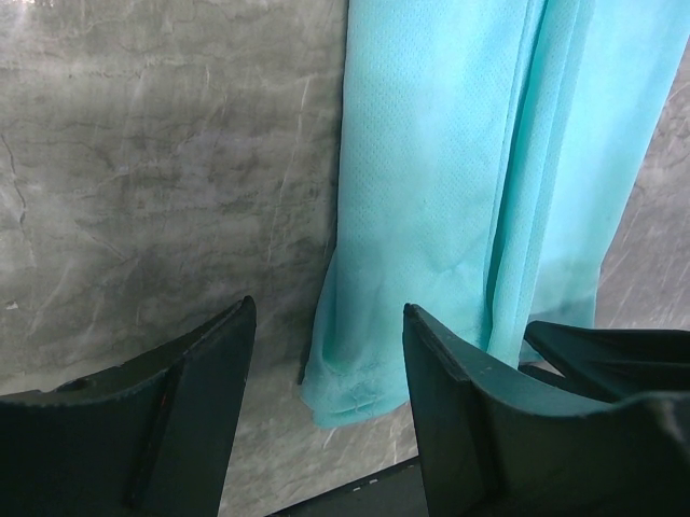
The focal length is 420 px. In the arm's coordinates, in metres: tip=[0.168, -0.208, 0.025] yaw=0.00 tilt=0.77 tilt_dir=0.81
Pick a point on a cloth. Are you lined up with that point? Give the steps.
Cloth: at (499, 117)
Where the gripper would land if lowered vertically: (302, 293)
Gap right in the picture ~ 0.086 m
Gap up in the picture ~ 0.065 m
Picture right, in the arm's axes = (cos(yaw), sin(yaw)) = (cos(0.00), sin(0.00)) = (1.000, 0.000)
Picture up, in the arm's axes = (-sin(yaw), cos(yaw)) = (0.000, 1.000)
Move = gap right * picture right + gap up * picture up = 0.086 * (1.000, 0.000) + 0.065 * (0.000, 1.000) = (0.086, 0.065) m
Target = tip + move = (0.168, -0.208) + (0.086, 0.065) = (0.254, -0.143) m
Distance to move = sqrt(0.086**2 + 0.065**2) = 0.108 m
Lined up (within 0.02 m)? 0.108 >= 0.02, so no
